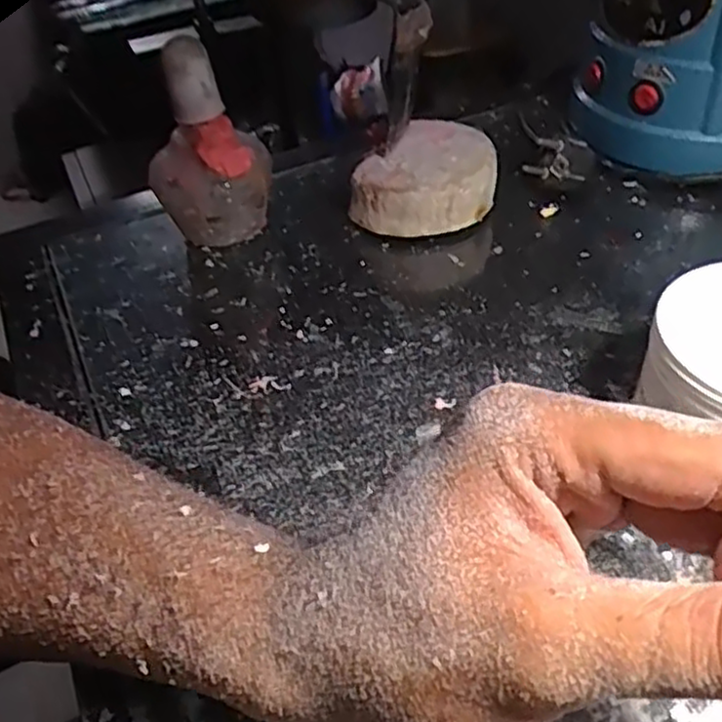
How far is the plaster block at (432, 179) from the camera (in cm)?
46.1
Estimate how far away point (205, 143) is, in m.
0.403
